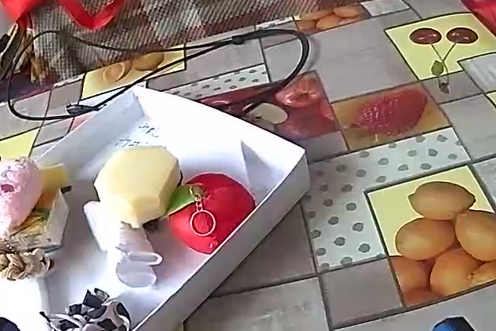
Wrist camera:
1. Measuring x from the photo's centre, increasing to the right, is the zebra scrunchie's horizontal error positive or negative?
Negative
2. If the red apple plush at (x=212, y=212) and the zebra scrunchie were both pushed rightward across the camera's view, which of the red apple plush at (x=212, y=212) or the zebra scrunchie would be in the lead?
The red apple plush
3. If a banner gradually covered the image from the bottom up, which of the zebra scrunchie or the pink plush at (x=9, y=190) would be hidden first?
The zebra scrunchie
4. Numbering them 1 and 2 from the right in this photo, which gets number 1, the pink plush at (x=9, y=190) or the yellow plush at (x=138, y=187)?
The yellow plush
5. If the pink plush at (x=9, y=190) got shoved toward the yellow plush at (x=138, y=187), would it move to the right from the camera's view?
Yes
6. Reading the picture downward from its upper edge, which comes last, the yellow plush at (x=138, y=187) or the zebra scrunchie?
The zebra scrunchie
